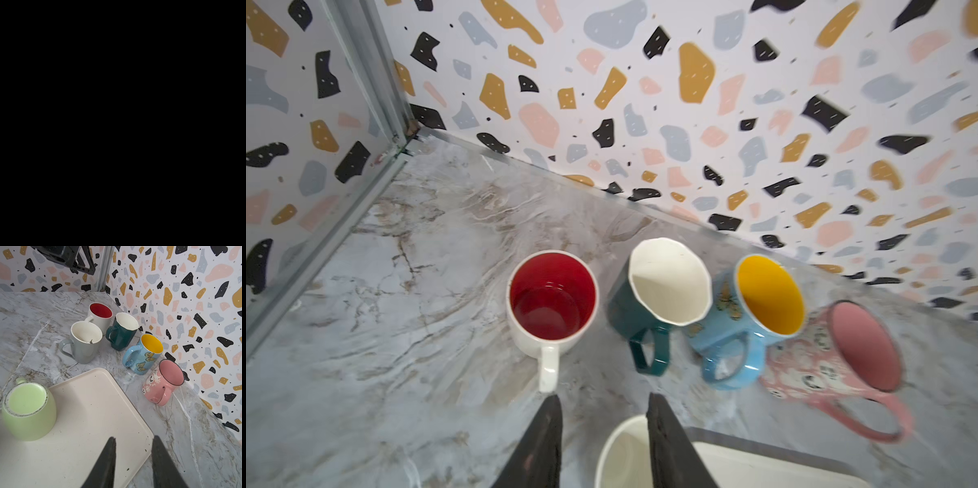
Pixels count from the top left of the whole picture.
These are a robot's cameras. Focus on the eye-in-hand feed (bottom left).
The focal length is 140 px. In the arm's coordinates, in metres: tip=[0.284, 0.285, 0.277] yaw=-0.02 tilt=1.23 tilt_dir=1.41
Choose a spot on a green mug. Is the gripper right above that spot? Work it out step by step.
Green mug: pixel (29, 411)
Spot straight below the gripper: (83, 478)
Gap right in the picture: about -0.110 m
Gap up in the picture: about 0.068 m
Picture right, in the arm's axes = (cos(yaw), sin(yaw)) = (cos(-0.02), sin(-0.02)) = (1.000, -0.020)
Picture up, in the arm's axes = (-sin(yaw), cos(yaw)) = (0.020, 1.000)
Move = gap right * picture right + gap up * picture up = -0.110 * (1.000, -0.020) + 0.068 * (0.020, 1.000) = (-0.109, 0.070) m
New position = tip + move = (0.284, 0.285) + (-0.109, 0.070) = (0.175, 0.355) m
Length of the move = sqrt((-0.109)^2 + 0.070^2) = 0.130 m
Lined up (within 0.02 m)? 0.130 >= 0.02, so no
